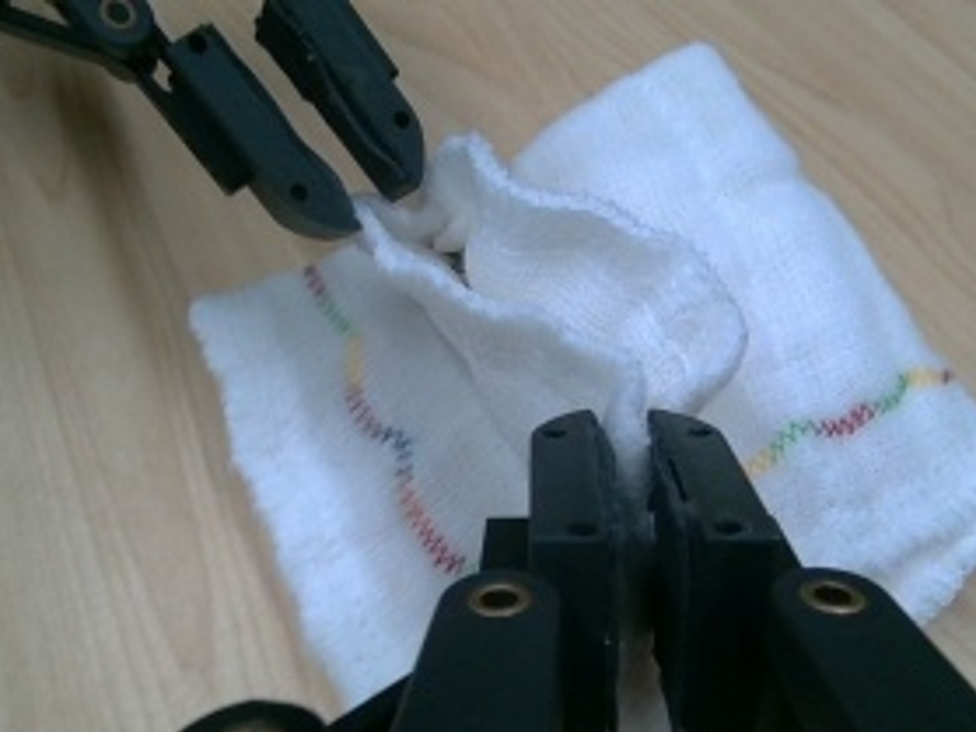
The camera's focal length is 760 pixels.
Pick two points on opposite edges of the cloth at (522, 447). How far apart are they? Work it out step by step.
Physical size ≈ 13.6 cm
Opposite edges: (278, 549), (893, 295)
Size in pixels = √((893 − 278)² + (549 − 295)²) = 665 px
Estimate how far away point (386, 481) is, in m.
0.159
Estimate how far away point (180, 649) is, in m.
0.148
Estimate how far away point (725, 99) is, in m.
0.169
